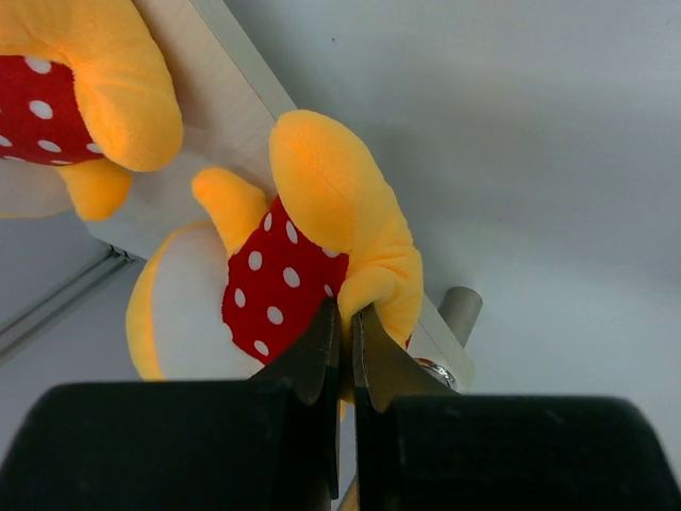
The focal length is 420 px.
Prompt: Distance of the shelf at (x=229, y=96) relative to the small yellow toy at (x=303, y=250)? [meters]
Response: Around 0.087 meters.

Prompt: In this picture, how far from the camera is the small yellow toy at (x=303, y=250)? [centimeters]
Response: Around 14.7 centimeters.

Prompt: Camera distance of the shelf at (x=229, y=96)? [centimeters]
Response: Around 18.4 centimeters.

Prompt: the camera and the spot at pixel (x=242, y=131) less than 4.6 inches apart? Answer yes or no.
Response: No.

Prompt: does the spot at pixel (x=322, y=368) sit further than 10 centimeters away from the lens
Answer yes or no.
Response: No.

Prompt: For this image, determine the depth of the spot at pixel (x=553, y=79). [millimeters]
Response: Around 173 millimeters.

